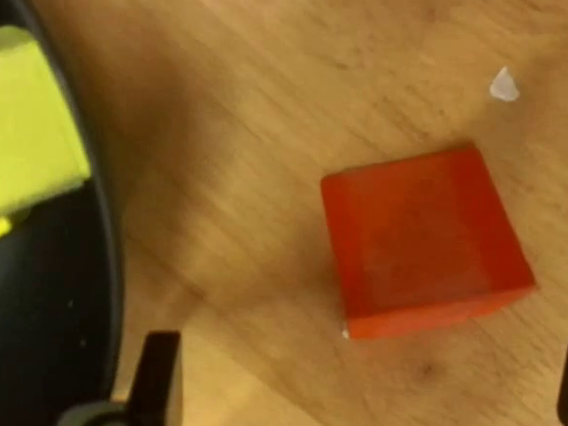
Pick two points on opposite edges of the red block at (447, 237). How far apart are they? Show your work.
Physical size ~ 3.9 cm
Endpoints: (335, 260), (510, 225)
Size in the image = sqrt((510 - 335)**2 + (260 - 225)**2) = 178 px
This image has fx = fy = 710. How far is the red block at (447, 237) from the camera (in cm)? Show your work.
Distance = focal length * physical size / size in the image = 710 * 3.9 / 178 = 15.6 cm
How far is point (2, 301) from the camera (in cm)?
18.6
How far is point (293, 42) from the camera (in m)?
0.169
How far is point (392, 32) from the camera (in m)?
0.168
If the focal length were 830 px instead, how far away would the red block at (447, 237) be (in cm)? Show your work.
Distance = focal length * physical size / size in the image = 830 * 3.9 / 178 = 18.2 cm
